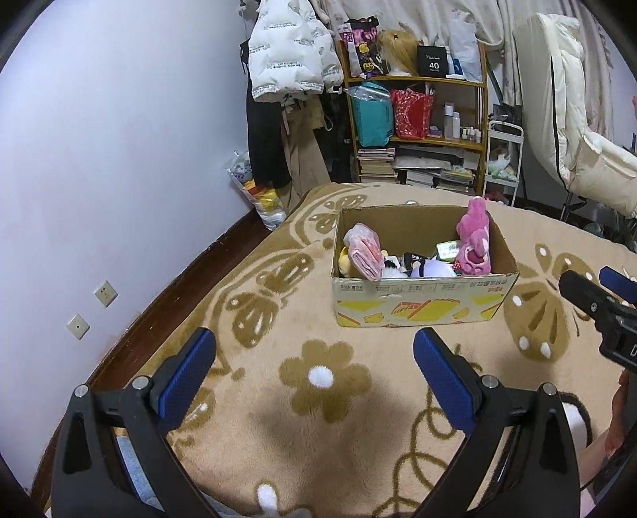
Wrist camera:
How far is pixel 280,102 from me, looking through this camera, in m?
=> 0.955 m
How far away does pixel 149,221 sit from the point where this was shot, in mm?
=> 899 mm
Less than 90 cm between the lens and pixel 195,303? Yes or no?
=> no
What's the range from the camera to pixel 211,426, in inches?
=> 9.6 in
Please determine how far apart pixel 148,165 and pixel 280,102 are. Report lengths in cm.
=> 65.4 cm
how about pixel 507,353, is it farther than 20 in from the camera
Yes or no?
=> no
